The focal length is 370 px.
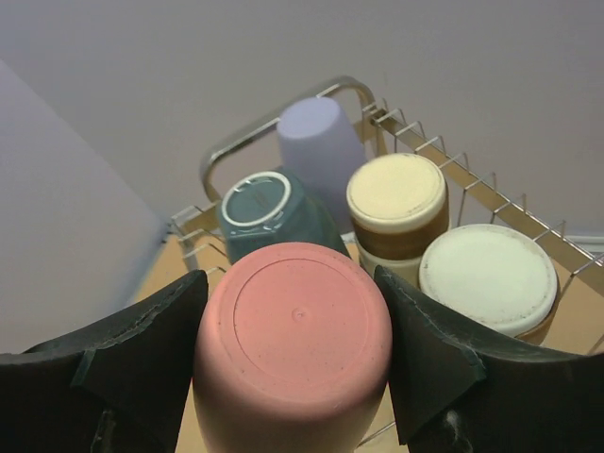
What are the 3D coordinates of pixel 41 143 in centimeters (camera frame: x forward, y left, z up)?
(71.3, 50.8, 16.5)

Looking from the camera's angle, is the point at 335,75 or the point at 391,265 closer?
the point at 391,265

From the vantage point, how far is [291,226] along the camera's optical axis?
22.0 cm

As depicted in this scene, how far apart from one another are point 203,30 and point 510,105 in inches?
16.20

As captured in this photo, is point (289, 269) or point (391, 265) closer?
point (289, 269)

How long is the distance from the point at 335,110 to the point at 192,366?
0.697 feet

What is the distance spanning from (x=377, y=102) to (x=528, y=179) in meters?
0.251

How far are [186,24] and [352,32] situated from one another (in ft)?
0.748

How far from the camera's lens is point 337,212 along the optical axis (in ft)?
0.958

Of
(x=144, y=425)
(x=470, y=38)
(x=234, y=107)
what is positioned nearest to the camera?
(x=144, y=425)

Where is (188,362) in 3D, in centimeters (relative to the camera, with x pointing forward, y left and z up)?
(11.9, 3.7, -4.3)

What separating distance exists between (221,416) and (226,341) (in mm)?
20

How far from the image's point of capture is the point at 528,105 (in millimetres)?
453

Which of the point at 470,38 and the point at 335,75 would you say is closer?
the point at 470,38

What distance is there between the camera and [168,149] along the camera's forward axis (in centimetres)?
74.5

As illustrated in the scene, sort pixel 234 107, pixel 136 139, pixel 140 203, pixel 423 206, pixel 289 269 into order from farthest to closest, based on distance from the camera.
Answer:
pixel 140 203
pixel 136 139
pixel 234 107
pixel 423 206
pixel 289 269

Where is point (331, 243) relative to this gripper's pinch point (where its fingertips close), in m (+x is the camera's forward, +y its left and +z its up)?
(0.101, -0.024, 0.010)

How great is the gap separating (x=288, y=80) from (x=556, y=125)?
354 millimetres

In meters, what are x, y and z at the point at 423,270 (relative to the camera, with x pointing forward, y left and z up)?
(0.199, -0.064, -0.022)

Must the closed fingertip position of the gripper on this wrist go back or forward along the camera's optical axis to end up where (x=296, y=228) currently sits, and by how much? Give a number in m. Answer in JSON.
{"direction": "forward", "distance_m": 0.073}

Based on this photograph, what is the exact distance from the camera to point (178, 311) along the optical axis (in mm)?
111

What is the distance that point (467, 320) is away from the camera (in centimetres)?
9.0

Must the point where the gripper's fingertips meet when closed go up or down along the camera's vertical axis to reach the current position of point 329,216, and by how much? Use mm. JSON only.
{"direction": "up", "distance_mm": 28}

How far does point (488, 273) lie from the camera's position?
0.187 meters

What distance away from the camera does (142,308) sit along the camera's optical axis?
0.330ft

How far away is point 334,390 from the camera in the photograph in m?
0.087

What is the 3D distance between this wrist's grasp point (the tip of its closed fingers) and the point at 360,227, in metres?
0.105
